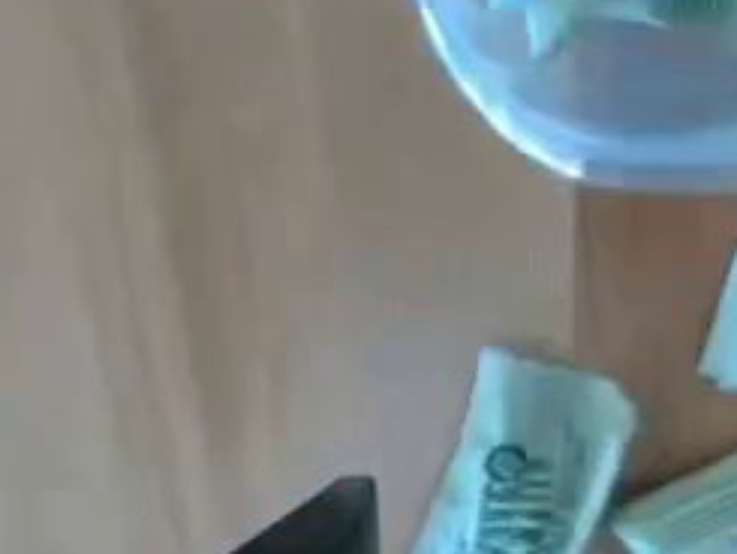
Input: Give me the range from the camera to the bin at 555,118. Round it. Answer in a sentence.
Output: Along the camera's viewing axis, the bin at 555,118 is 17 cm out.
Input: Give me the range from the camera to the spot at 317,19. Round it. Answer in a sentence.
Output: Along the camera's viewing axis, the spot at 317,19 is 17 cm out.
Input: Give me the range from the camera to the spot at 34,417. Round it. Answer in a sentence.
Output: Along the camera's viewing axis, the spot at 34,417 is 19 cm out.
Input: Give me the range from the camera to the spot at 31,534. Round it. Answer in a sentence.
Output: Along the camera's viewing axis, the spot at 31,534 is 20 cm out.
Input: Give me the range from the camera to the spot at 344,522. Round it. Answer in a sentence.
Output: Along the camera's viewing axis, the spot at 344,522 is 9 cm out.
